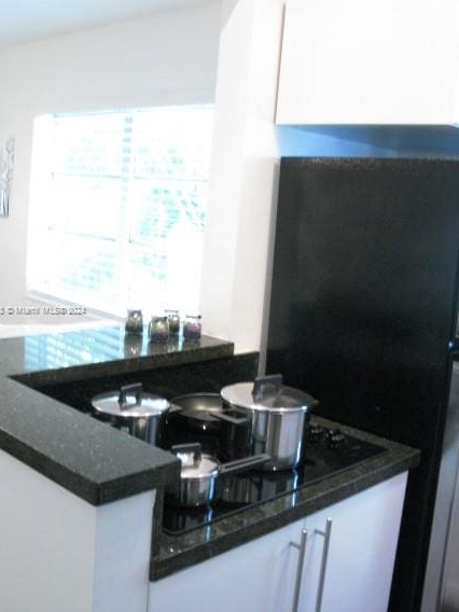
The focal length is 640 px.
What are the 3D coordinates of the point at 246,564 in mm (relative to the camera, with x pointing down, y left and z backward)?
(506, -33, -1250)

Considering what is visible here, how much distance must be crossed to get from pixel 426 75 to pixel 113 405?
3.60ft

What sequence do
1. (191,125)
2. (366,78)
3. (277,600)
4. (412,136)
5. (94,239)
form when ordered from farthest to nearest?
(94,239) → (191,125) → (412,136) → (366,78) → (277,600)

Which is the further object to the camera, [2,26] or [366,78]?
[2,26]

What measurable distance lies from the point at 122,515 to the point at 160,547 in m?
0.14

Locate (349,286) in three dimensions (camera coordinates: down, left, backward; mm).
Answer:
(-56, -339, -1807)

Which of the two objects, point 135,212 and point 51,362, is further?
point 135,212

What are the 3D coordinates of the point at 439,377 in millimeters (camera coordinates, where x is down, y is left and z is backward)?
(184, -537, -1644)

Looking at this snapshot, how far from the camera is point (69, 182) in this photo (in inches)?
177

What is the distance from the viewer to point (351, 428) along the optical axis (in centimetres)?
184

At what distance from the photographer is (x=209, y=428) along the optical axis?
1662mm

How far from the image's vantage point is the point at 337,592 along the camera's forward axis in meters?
1.54

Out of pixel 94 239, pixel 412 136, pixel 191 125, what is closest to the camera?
pixel 412 136

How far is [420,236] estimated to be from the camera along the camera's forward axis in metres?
1.66

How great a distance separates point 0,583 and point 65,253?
3.61 metres

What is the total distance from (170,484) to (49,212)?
396 centimetres

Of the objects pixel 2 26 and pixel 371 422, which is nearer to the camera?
pixel 371 422

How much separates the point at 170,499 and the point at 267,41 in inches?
51.1

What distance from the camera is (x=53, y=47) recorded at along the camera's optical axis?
432 cm

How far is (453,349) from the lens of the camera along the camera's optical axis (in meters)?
1.62

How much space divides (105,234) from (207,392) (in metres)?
2.58

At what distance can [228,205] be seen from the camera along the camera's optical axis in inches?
74.0

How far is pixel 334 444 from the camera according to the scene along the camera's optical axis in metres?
1.69
